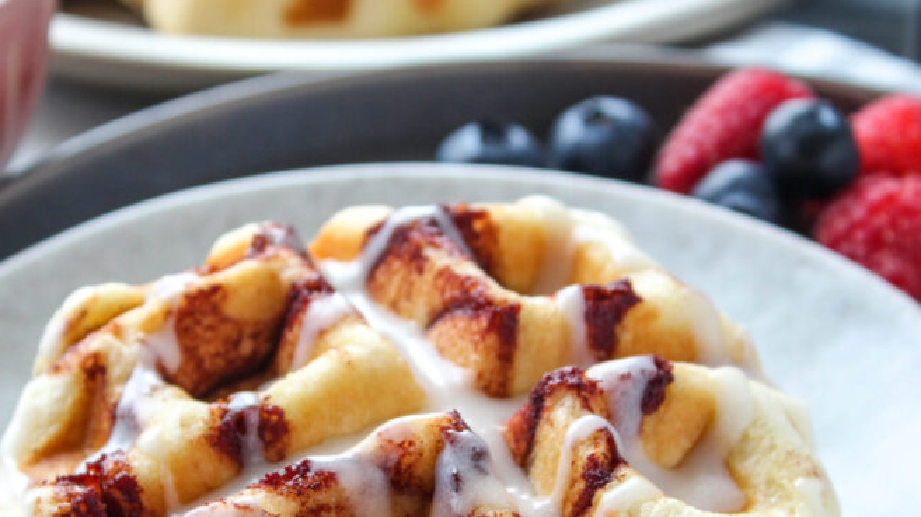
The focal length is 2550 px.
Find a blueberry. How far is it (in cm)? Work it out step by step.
Position in the image: (492, 145)
Edge pixels: (438, 143), (544, 150)
Size in the image = √((544 − 438)² + (150 − 143)²) = 106 px
True size ≈ 1.7 cm
Distance = focal length × true size / size in the image = 2550 × 1.7 / 106 = 40.9 cm
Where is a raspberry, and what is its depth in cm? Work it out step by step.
Position in the image: (722, 125)
Edge pixels: (656, 182), (782, 76)
Size in the image = √((782 − 656)² + (182 − 76)²) = 165 px
True size ≈ 2.6 cm
Distance = focal length × true size / size in the image = 2550 × 2.6 / 165 = 40.2 cm
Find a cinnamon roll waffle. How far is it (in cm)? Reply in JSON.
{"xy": [407, 492], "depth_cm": 29.4}
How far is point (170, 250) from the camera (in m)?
0.354
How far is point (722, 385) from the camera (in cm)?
30.2
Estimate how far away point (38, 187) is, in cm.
38.9
